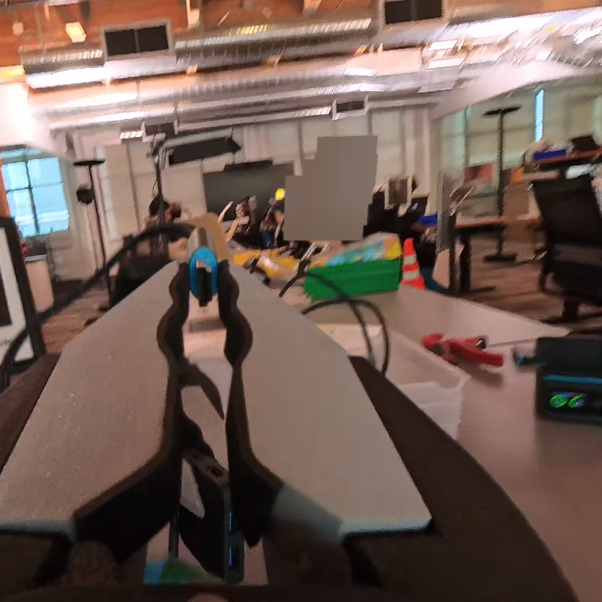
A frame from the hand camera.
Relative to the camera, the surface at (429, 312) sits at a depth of 1184 millimeters.
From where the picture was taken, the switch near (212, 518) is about 245 millimeters away.
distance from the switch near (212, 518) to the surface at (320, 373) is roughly 194 millimeters
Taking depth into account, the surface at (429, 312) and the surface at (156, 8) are 5007 millimeters apart.
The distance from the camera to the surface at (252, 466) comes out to 71 millimeters.
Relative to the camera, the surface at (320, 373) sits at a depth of 93 millimeters.
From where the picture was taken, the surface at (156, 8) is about 4635 millimeters away.
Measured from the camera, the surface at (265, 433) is 77 millimeters away.
